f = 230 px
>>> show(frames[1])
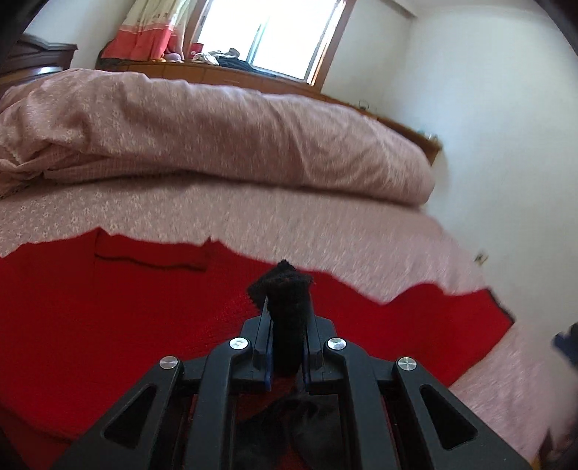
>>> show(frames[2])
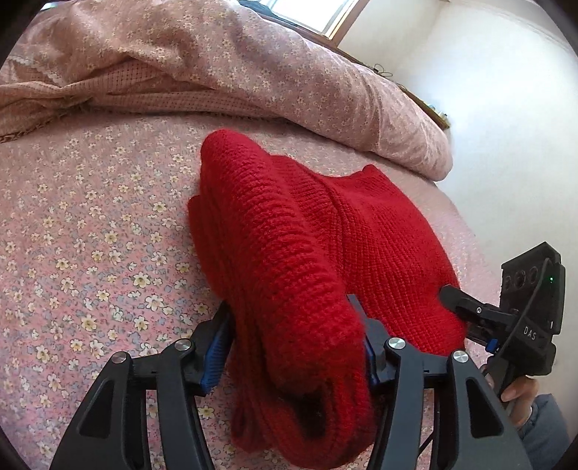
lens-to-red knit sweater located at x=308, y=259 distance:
0.09 m.
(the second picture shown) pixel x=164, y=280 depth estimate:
0.14 m.
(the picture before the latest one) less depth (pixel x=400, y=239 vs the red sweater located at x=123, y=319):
The red sweater located at x=123, y=319.
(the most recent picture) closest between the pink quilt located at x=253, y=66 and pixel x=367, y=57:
The pink quilt located at x=253, y=66.
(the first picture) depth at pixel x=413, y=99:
1.74 m.
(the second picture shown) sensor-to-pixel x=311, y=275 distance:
0.09 m.
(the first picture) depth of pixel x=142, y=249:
0.22 m.
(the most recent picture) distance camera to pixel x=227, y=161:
0.12 m.
